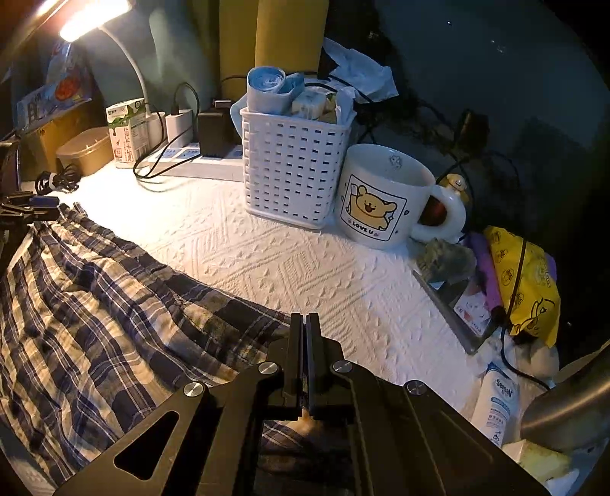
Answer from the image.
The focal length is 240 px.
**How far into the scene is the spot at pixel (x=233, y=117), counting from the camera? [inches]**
roughly 8.2 inches

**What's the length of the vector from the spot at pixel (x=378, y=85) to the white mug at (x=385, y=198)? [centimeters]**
roughly 15.1 centimeters

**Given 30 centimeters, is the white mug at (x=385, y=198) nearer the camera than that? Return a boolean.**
true

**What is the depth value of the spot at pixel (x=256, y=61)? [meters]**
roughly 0.198 meters

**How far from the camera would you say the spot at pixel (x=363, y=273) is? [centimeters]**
roughly 21.6 centimeters

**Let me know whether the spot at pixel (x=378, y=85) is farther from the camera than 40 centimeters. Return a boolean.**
false

